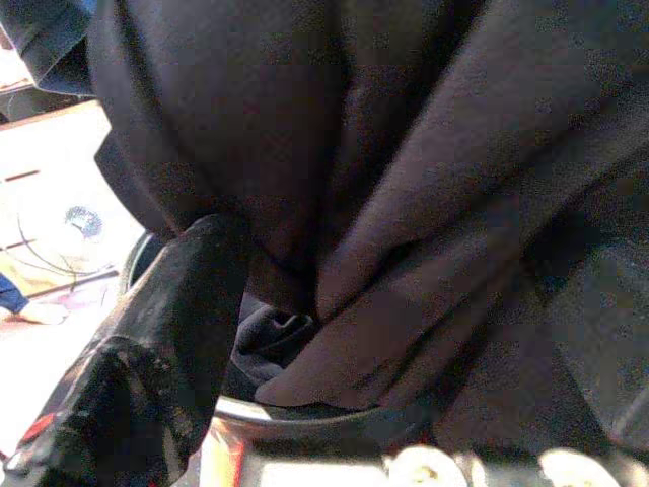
Q: Identify the one closer to the camera: point 539,97 or point 477,306.
A: Point 539,97, by the look of it.
Q: Is distance camera to point 573,114 smaller than 30 mm? (Y/N)
A: N
Q: Can you tell how far point 146,53 is from the camera?
A: The camera is 75 mm from point 146,53.
Q: How far is it from point 146,53 over to point 573,114?
A: Somewhere around 73 mm.
Q: At what distance from the camera does point 553,108 appear?
A: Approximately 61 mm.
Q: From where this photo was taken, how far away is point 425,134?
A: 67 mm.
